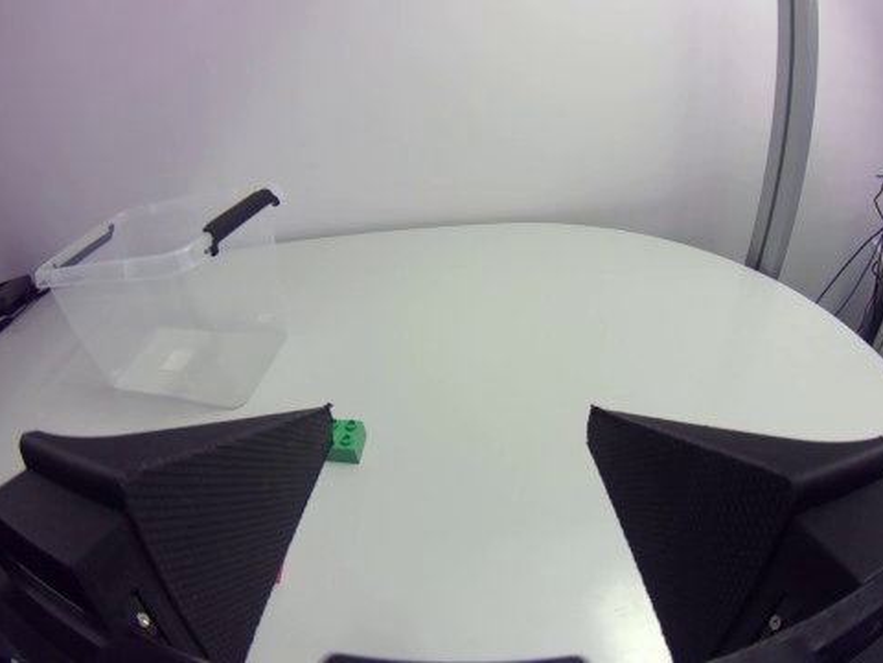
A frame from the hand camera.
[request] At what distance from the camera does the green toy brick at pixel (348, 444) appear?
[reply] Approximately 30.9 cm
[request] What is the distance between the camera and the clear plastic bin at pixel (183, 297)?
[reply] Approximately 28.1 cm
